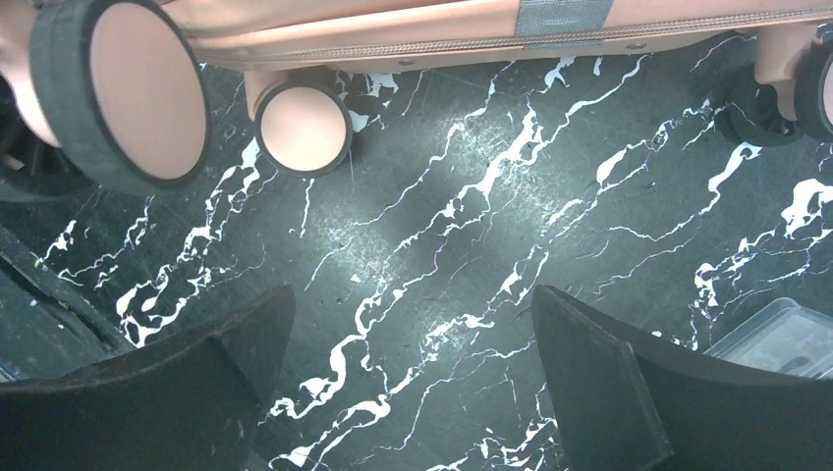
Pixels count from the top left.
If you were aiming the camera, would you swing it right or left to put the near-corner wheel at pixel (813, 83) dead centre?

right

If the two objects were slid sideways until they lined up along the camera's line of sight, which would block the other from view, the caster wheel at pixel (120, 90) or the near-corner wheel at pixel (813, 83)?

the caster wheel

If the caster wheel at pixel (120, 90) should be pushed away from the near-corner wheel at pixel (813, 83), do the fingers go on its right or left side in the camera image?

right

